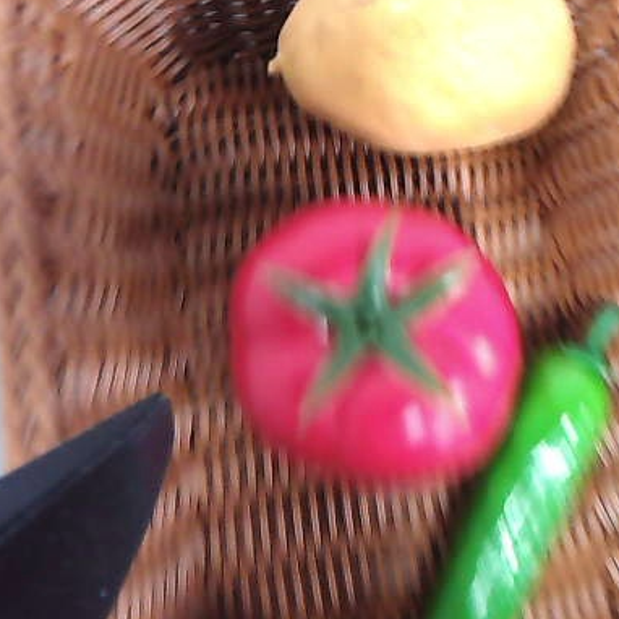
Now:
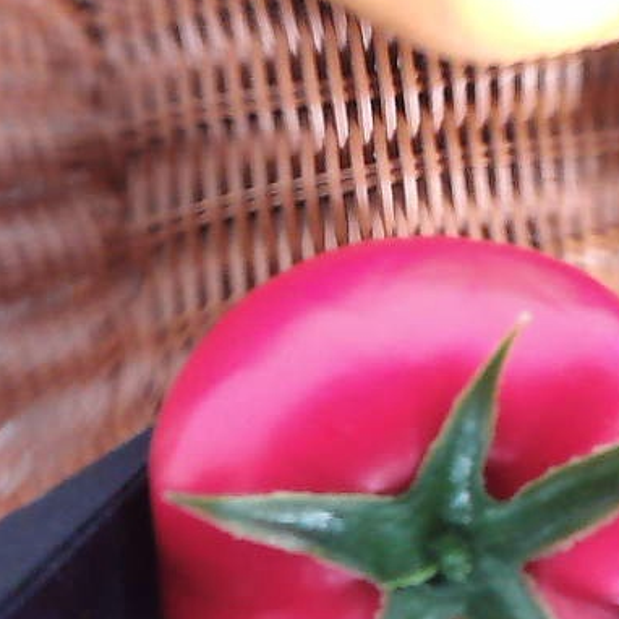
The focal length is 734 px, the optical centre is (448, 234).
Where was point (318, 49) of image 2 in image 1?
[307, 155]
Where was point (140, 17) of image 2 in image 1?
[200, 138]
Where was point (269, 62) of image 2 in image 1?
[277, 164]
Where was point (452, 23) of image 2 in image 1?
[384, 128]
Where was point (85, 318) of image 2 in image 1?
[154, 314]
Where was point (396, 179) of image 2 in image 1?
hidden
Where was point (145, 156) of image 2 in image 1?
[197, 221]
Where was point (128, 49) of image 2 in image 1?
[192, 157]
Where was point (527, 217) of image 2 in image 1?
hidden
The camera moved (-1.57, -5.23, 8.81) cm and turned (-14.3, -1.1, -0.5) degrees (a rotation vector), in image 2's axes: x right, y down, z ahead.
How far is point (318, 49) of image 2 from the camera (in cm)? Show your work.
Match in image 1: (307, 155)
Lens distortion: small
Without the rotation = (307, 155) rotated by (14.3, 1.1, 0.5) degrees = (315, -40)
Disparity in y = -40 - 49 = -89 px
Pixels from centre = -40 - 234 = -274 px
Depth = (focal length * move down - pixels from centre * move ahead) / disparity = (734 * (-5.23) - (-274) * 8.81) / (-89) = (-3838.82 - (-2413.94)) / (-89) = -1424.88 / (-89) = 16.0 cm
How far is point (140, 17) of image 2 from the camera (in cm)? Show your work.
Match in image 1: (200, 138)
Lens distortion: small
Without the rotation = (200, 138) rotated by (14.3, 1.1, 0.5) degrees = (201, -60)
Disparity in y = -60 - 17 = -77 px
Pixels from centre = -60 - 234 = -294 px
Depth = (focal length * move down - pixels from centre * move ahead) / disparity = (734 * (-5.23) - (-294) * 8.81) / (-77) = (-3838.82 - (-2590.14)) / (-77) = -1248.68 / (-77) = 16.2 cm
